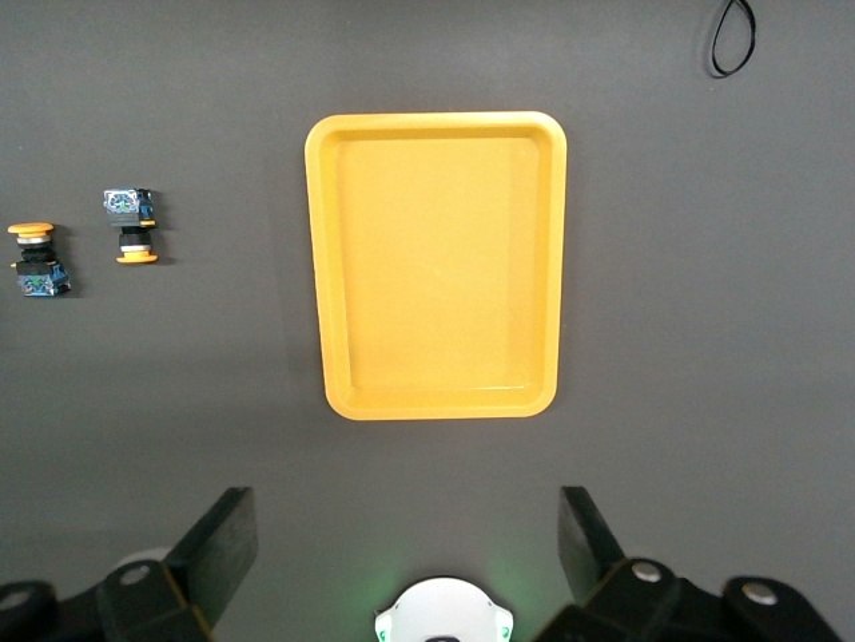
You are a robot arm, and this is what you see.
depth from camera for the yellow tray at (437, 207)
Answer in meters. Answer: The yellow tray at (437, 207) sits about 0.564 m away.
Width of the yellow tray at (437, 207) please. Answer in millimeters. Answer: The yellow tray at (437, 207): about 264 mm.
